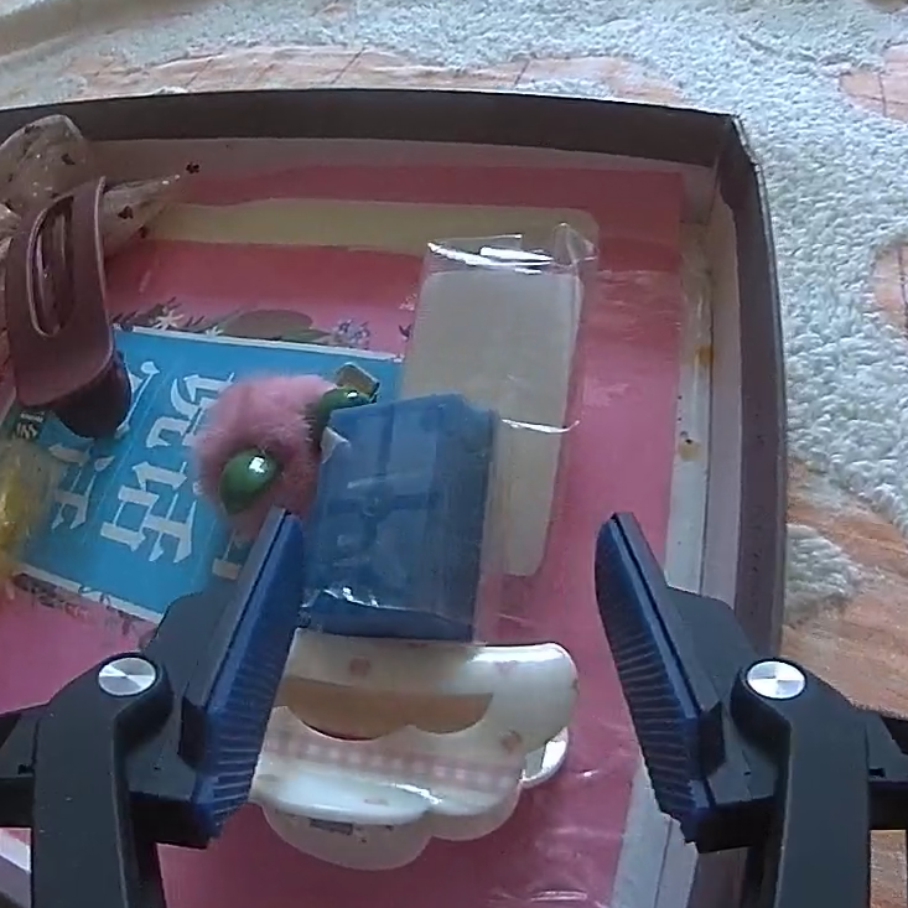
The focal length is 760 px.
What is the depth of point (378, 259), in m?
0.23
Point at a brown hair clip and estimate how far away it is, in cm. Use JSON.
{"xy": [61, 306], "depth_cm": 18.8}
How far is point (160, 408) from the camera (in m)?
0.20
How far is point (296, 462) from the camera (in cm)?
14.7
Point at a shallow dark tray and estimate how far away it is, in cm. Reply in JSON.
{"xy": [748, 300], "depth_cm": 16.7}
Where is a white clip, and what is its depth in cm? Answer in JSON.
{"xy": [420, 721], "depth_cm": 11.4}
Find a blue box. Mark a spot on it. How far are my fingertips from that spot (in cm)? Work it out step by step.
Where the fingertips would meet: pixel (454, 553), depth ≈ 12.9 cm
Blue box: pixel (408, 510), depth ≈ 12.7 cm
Forward = object depth − fingertip depth = 12.7 − 12.9 = -0.2 cm
Right of the fingertips ≈ -0.8 cm
Down from the fingertips ≈ -0.8 cm
Distance = √(forward² + right² + down²) = √((-0.2)² + (-0.8)² + (-0.8)²) = 1.1 cm
